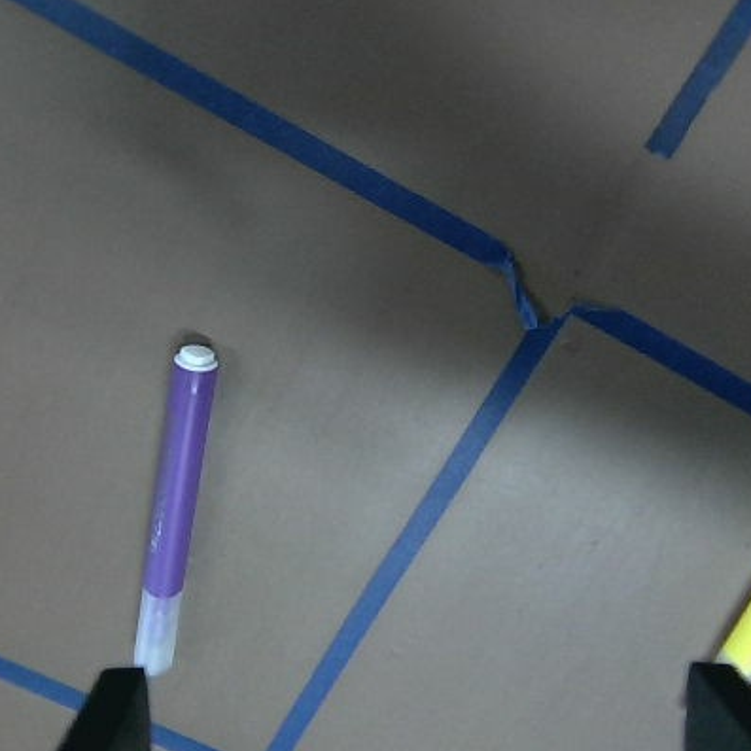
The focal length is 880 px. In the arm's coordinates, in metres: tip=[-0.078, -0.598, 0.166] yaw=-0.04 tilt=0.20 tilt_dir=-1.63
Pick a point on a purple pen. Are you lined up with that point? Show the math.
Purple pen: at (193, 375)
Going straight down, the gripper lands at: (387, 380)
Error right in the image ~ -0.068 m
Error up in the image ~ 0.006 m
Image right, in the arm's axes = (cos(yaw), sin(yaw)) = (cos(-0.04), sin(-0.04)) = (0.999, -0.040)
Image up, in the arm's axes = (-sin(yaw), cos(yaw)) = (0.040, 0.999)
Move = error right * image right + error up * image up = -0.068 * (0.999, -0.040) + 0.006 * (0.040, 0.999) = (-0.068, 0.009) m
Target = tip + move = (-0.078, -0.598) + (-0.068, 0.009) = (-0.146, -0.589) m
Length of the move = sqrt((-0.068)**2 + 0.009**2) = 0.069 m
Lined up (within 0.02 m)? 0.069 >= 0.02, so no
